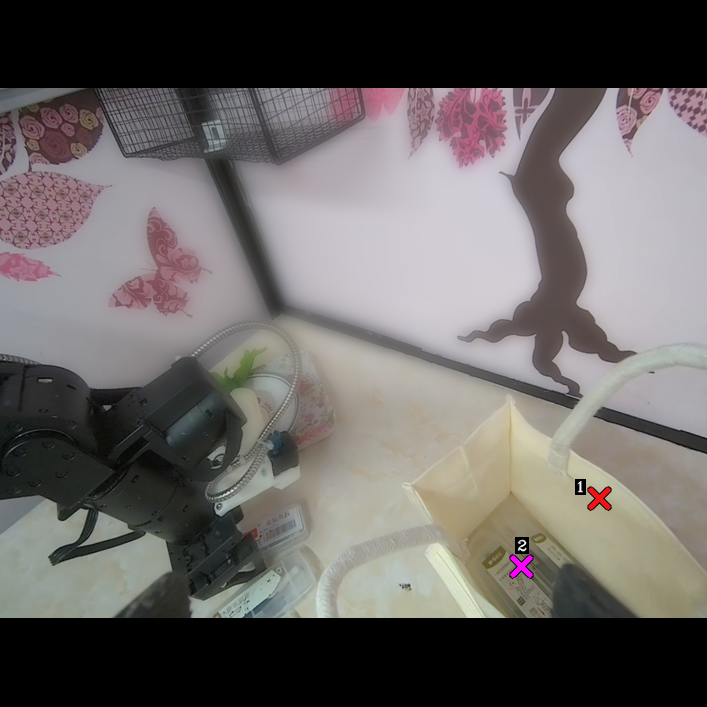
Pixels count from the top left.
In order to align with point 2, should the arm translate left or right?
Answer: Right
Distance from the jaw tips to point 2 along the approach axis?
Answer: 0.169 metres
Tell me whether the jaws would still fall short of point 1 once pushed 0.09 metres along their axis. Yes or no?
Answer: Yes
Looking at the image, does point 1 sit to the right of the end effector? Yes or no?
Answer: Yes
